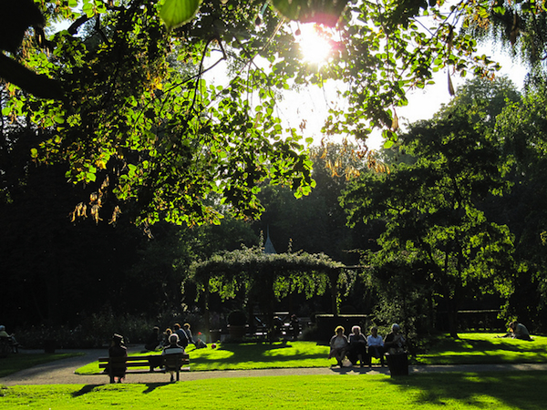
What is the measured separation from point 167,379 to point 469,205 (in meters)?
15.7

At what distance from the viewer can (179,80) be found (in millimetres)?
10422

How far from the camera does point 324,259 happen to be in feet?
91.7

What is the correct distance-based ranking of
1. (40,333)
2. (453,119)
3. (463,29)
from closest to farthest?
(463,29) < (453,119) < (40,333)

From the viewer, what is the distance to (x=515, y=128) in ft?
66.8

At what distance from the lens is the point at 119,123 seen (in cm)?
858

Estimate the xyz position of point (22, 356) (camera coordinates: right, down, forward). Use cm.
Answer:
(-1057, 639, 2167)

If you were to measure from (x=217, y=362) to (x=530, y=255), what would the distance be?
47.5ft

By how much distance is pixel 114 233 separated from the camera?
111ft

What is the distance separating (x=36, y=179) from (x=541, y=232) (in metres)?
26.9

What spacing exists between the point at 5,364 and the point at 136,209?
14472 mm

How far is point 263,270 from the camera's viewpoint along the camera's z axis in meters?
26.8

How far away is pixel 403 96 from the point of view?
326 inches

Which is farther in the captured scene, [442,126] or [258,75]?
[442,126]

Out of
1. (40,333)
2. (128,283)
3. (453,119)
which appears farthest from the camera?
(128,283)

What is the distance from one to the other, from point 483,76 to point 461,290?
1795 centimetres

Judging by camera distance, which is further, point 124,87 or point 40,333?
point 40,333

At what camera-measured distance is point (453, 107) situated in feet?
79.4

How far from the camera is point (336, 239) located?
53.0 m

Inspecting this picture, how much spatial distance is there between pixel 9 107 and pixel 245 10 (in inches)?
166

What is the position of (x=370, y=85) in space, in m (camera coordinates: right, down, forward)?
(1.59, -1.96, 8.42)

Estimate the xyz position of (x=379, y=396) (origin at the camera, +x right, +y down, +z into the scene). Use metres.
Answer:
(2.02, 3.65, 9.80)

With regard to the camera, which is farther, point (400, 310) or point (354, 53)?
point (400, 310)
